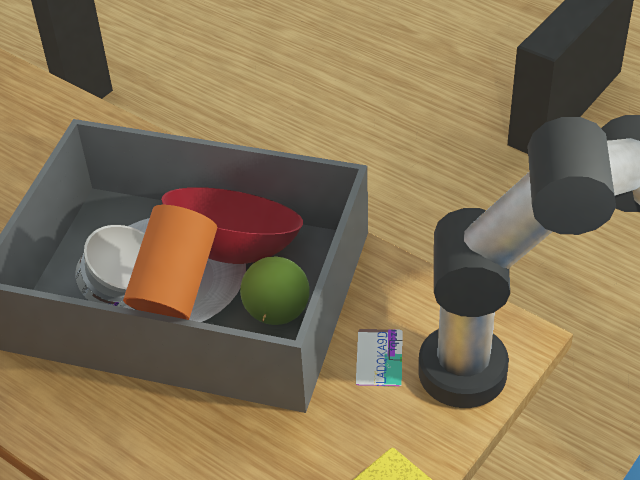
> More than 300 cm between the camera and the mug at (170, 262)? Return JSON.
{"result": false}
> Range to the card at (379, 358)? Report lengths in cm. Roughly is fine. Return JSON.
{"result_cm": 143}
> Which is closest to the camera between the point at (231, 377) and the point at (138, 209)? Return JSON.
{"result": "point at (231, 377)"}
> Distance from camera to the point at (227, 381): does it exceed 270 cm? Return JSON.
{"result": false}
